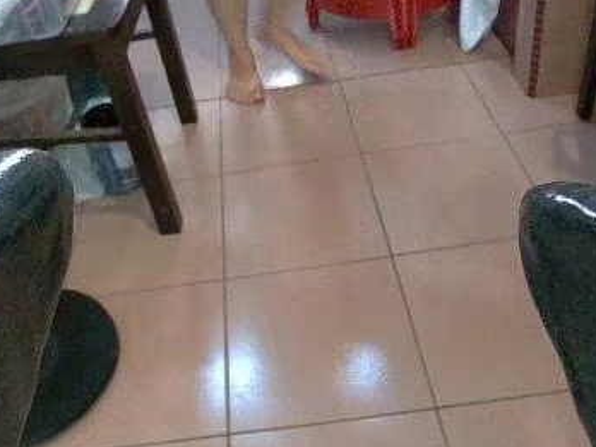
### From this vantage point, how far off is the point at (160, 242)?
1.24 metres

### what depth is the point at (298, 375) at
1.01 metres

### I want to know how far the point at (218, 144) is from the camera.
1.44 metres

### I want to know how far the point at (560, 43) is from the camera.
1.30 metres

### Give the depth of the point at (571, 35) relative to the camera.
1.29 metres

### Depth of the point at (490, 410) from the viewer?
0.95 metres

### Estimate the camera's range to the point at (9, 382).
0.08 metres

